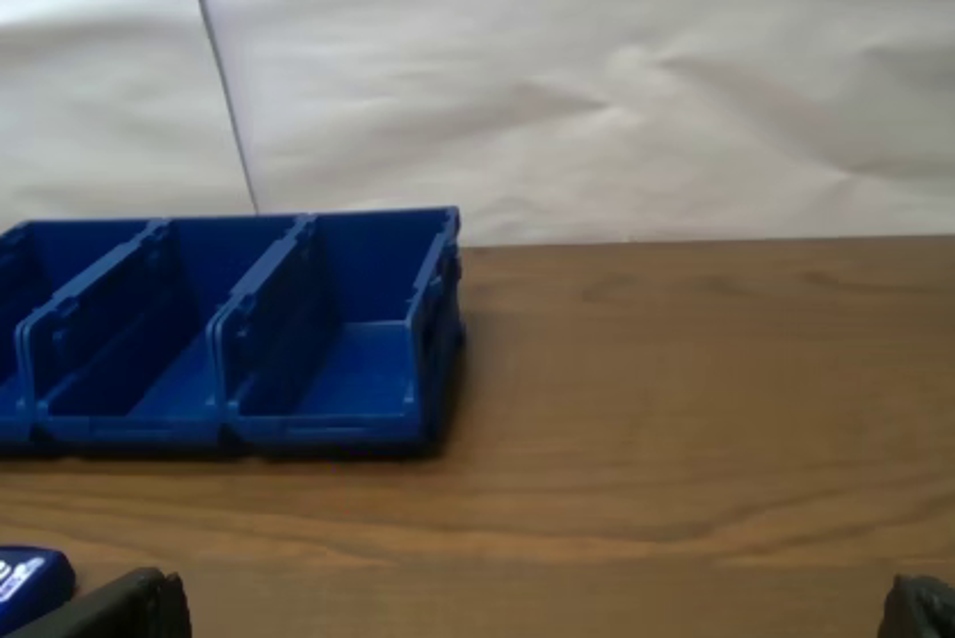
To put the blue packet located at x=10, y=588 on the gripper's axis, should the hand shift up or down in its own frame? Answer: down
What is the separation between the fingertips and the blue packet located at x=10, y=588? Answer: 291 mm
